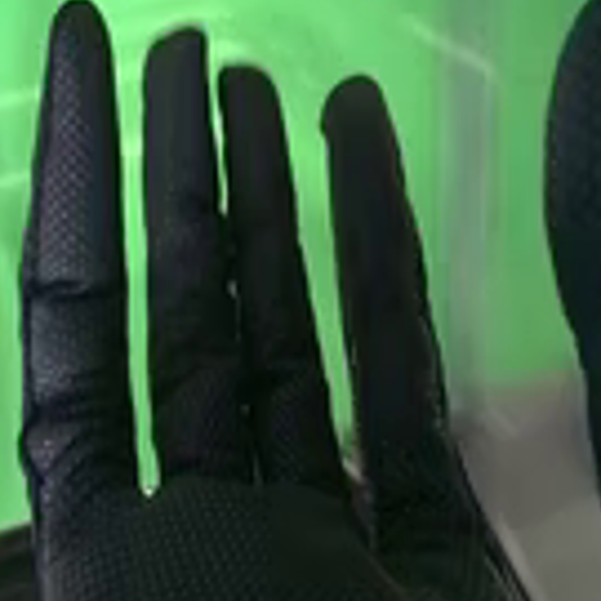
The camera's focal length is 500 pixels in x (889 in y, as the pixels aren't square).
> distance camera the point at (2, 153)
about 106.3cm
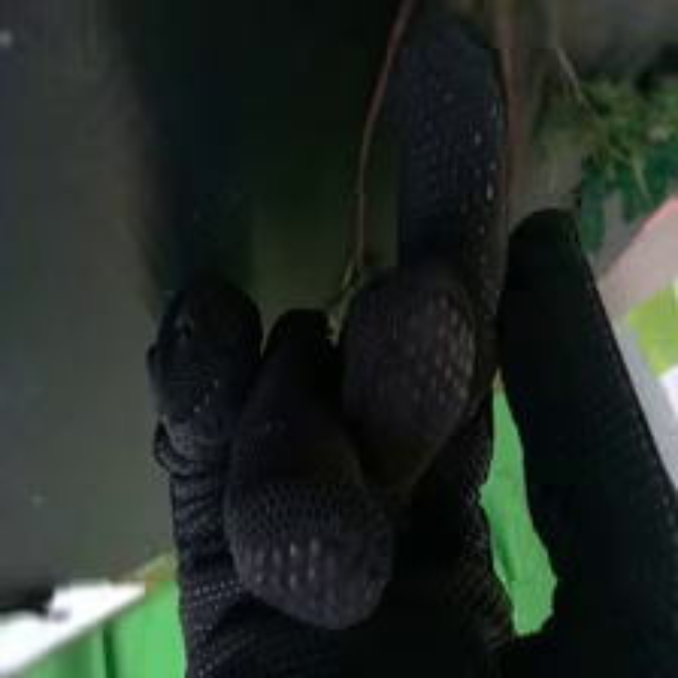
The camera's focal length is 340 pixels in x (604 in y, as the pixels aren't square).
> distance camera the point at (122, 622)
about 116.7cm
